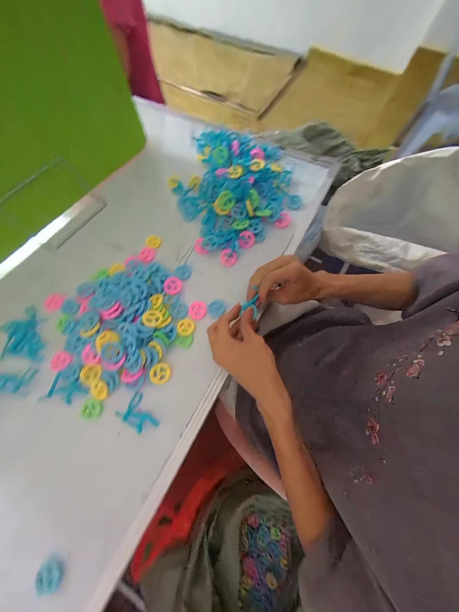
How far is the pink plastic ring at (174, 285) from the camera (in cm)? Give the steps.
Opposite edges: (172, 276), (172, 295)
True span ~ 3.5 cm
Span in the image = 295 - 276 = 19 px
Focal length ~ 200 px
Depth = focal length * true span / span in the image = 200 * 3.5 / 19 = 36.8 cm
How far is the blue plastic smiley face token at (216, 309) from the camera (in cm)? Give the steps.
Opposite edges: (208, 314), (224, 302)
True span ~ 3.4 cm
Span in the image = sqrt((224 - 208)**2 + (314 - 302)**2) = 20 px
Depth = focal length * true span / span in the image = 200 * 3.4 / 20 = 34.0 cm
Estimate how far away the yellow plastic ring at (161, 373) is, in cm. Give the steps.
Opposite edges: (160, 362), (160, 385)
True span ~ 3.5 cm
Span in the image = 385 - 362 = 23 px
Depth = focal length * true span / span in the image = 200 * 3.5 / 23 = 30.4 cm
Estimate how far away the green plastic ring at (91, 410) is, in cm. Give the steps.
Opposite edges: (81, 409), (103, 409)
True span ~ 3.3 cm
Span in the image = 103 - 81 = 22 px
Depth = focal length * true span / span in the image = 200 * 3.3 / 22 = 30.0 cm
